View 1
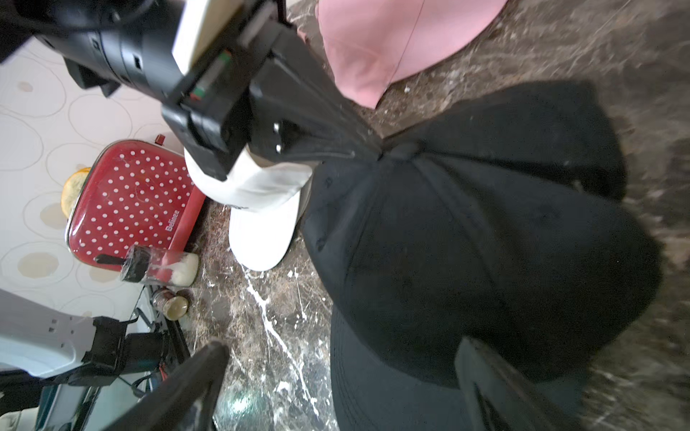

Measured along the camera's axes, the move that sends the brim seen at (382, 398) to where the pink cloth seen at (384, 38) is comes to 0.016 meters to the right, 0.307 meters up and 0.081 meters forward.
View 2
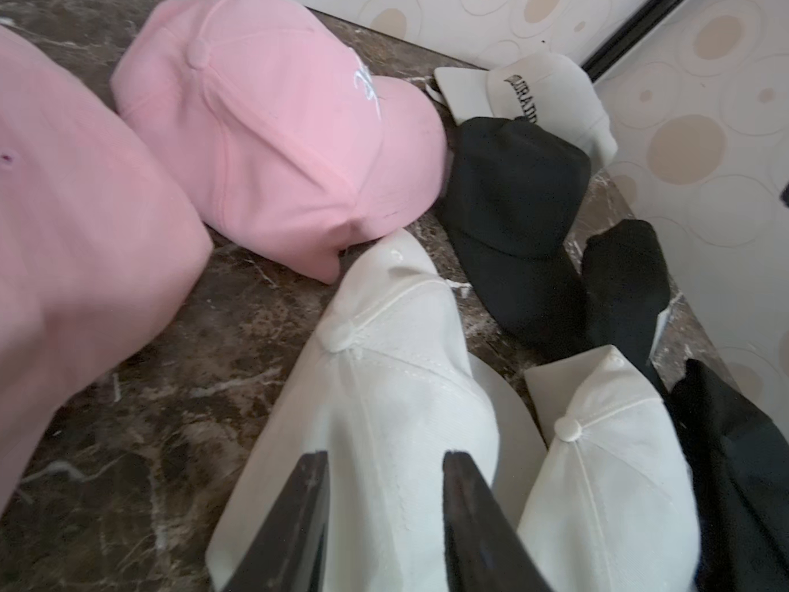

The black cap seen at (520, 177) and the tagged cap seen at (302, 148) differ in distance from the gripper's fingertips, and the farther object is the black cap.
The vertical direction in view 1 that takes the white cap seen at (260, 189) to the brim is down.
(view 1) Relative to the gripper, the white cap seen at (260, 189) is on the left.
